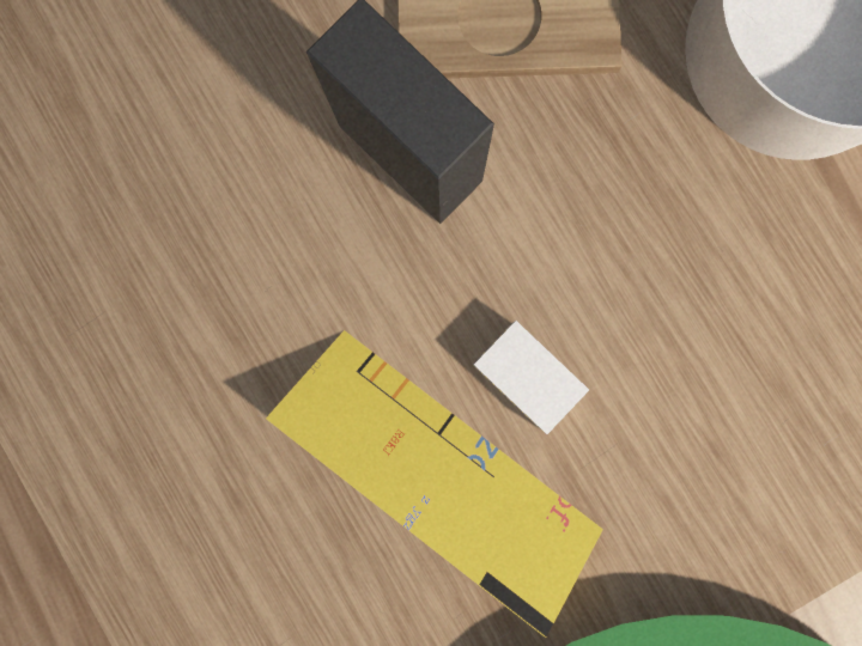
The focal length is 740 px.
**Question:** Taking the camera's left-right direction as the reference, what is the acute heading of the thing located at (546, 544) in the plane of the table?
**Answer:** 37 deg

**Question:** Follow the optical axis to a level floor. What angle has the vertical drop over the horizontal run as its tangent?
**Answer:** 87 deg

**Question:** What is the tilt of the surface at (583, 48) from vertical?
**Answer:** 90 deg

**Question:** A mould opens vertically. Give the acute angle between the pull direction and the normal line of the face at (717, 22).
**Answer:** 89 deg

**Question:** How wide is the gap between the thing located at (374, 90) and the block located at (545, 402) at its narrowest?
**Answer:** 5.9cm

